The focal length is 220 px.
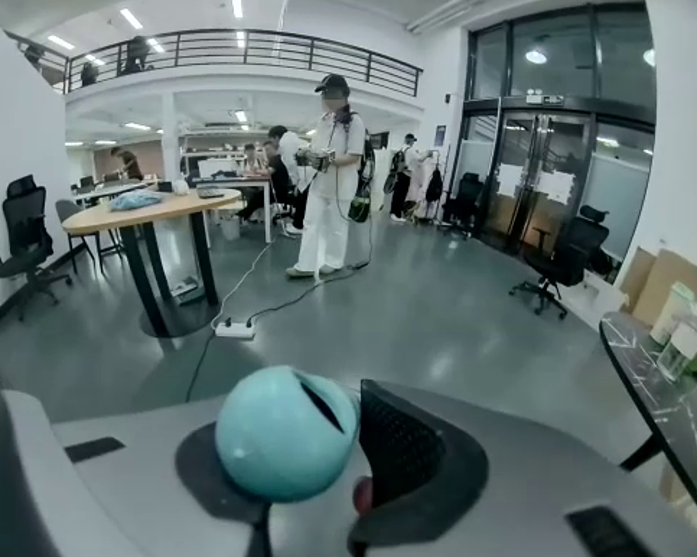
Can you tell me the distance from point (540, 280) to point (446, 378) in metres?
2.091

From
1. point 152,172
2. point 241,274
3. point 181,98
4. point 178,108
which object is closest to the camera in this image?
point 241,274

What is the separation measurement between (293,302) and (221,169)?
67.60 inches

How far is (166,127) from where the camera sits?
2.663 metres

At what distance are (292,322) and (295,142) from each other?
2.061m

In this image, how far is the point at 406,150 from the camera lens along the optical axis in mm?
3595

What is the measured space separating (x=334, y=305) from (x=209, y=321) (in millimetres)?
853

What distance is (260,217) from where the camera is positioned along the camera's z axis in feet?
10.184

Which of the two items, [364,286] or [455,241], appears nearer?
[364,286]

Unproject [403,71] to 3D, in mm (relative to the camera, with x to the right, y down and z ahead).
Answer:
(1197, -4373, 3476)

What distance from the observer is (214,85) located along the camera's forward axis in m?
2.494

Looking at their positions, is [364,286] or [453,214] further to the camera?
[453,214]

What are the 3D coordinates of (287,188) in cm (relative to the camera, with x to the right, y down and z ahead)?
(-82.8, -123.6, 278.4)

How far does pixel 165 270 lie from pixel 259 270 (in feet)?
3.099

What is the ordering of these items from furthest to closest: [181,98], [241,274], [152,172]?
[152,172] → [181,98] → [241,274]

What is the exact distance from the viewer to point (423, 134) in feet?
13.784

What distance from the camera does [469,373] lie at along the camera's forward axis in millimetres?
1152

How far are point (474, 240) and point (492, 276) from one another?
5.741 ft

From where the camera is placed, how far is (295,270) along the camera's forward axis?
1829mm

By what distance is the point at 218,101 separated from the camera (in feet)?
10.029

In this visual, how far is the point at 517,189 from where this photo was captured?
314.6cm

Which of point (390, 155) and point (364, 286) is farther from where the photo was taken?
point (390, 155)

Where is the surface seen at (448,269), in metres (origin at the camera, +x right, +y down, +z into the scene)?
(1.190, -0.107, 2.481)
